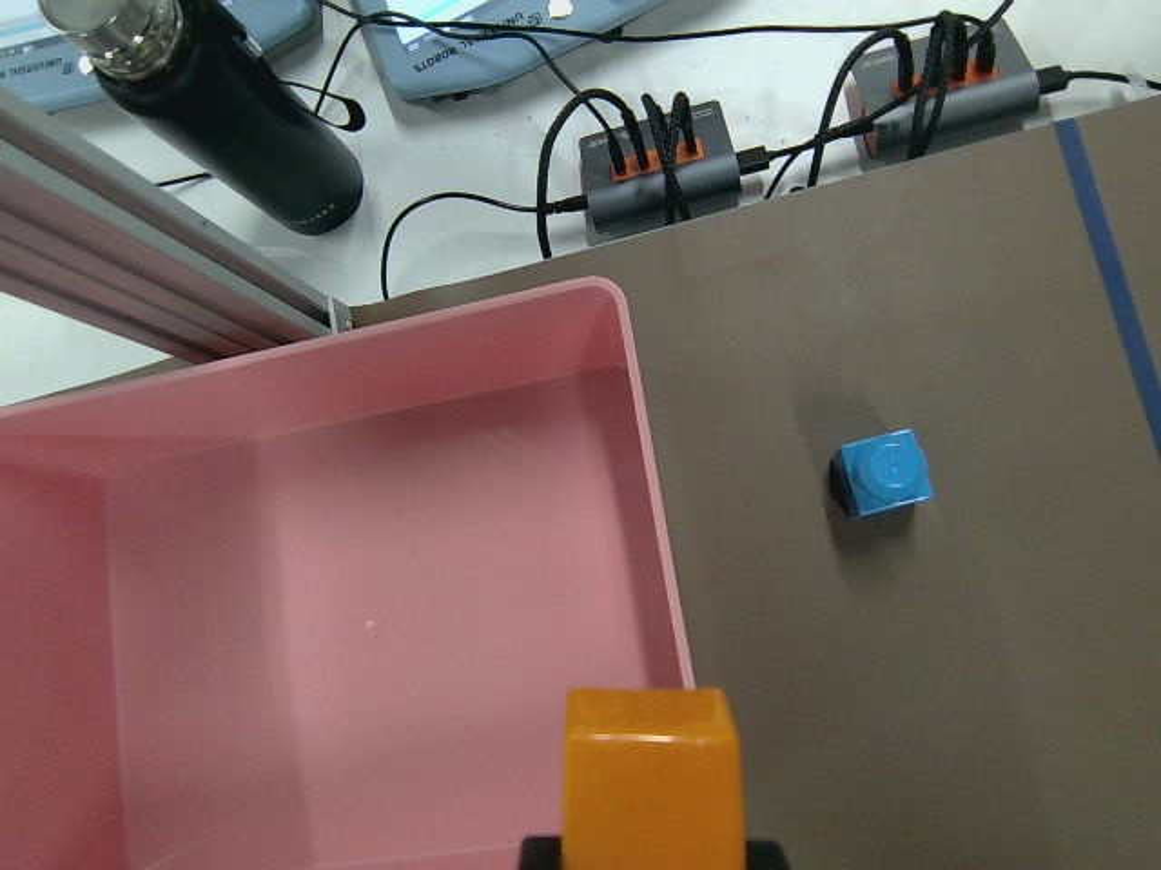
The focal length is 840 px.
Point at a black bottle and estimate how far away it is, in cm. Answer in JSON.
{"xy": [218, 109], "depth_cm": 44.1}
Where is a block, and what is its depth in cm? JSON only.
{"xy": [650, 769], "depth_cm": 14.7}
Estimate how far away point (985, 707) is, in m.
0.37
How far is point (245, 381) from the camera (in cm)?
36.9
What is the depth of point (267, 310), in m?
0.37
